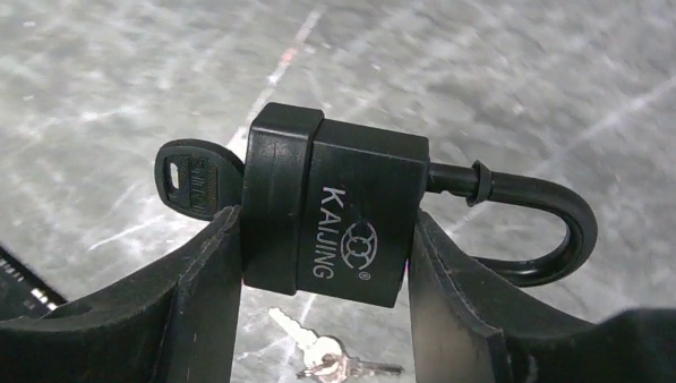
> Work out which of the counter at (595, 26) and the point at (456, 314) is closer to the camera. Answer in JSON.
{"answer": "point at (456, 314)"}
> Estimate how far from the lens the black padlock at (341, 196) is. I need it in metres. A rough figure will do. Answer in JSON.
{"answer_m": 0.13}
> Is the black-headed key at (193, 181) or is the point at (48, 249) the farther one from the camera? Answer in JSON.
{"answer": "point at (48, 249)"}
